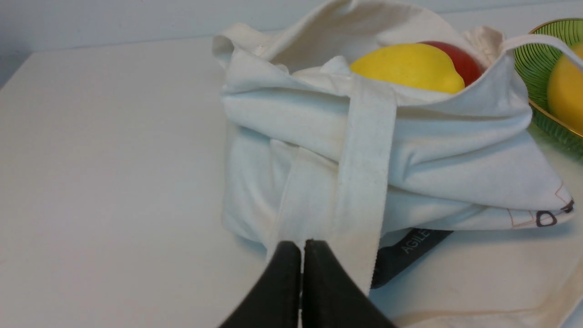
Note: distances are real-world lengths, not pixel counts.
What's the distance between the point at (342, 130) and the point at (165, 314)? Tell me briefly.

Approximately 158 millimeters.

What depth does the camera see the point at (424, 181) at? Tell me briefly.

It's roughly 232 millimeters from the lens.

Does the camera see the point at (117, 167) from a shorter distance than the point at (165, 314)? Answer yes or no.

no

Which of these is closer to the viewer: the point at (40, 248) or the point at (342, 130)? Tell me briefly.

The point at (342, 130) is closer.

